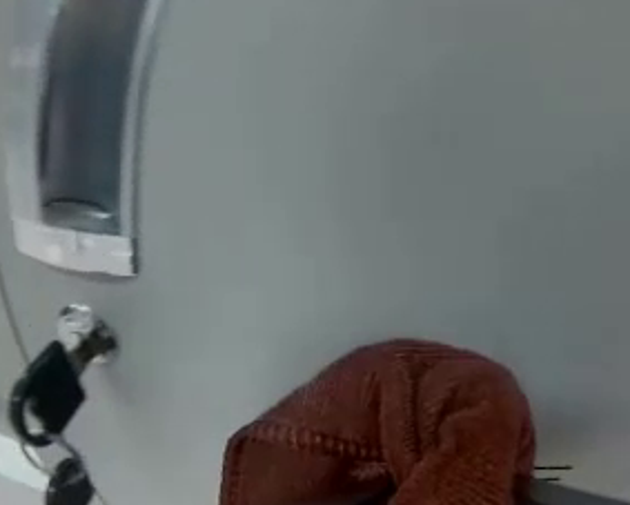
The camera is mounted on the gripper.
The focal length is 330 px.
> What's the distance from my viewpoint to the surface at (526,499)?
Its depth is about 5.8 cm.
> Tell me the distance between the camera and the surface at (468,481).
6.1 cm, roughly.
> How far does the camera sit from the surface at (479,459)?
It's about 6.5 cm away.
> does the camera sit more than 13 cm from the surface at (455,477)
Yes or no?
No.
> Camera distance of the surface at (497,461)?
Looks like 6.4 cm.
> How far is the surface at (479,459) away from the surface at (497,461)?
Somewhere around 0.5 cm.
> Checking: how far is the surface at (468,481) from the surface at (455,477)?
About 0.3 cm, straight-line.
